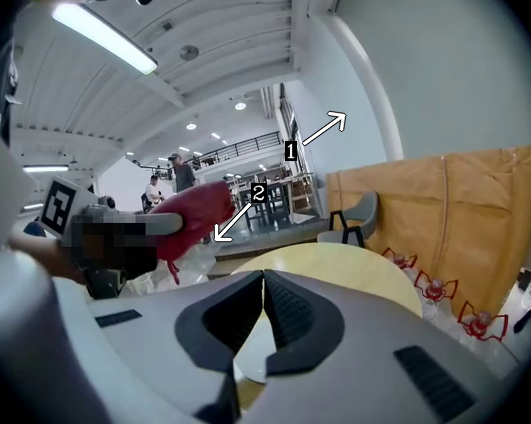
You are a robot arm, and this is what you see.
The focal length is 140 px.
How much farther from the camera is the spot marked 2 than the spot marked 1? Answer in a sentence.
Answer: The spot marked 2 is farther by 1.69 meters.
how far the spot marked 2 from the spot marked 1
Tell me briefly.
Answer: Roughly 2.91 meters in a straight line.
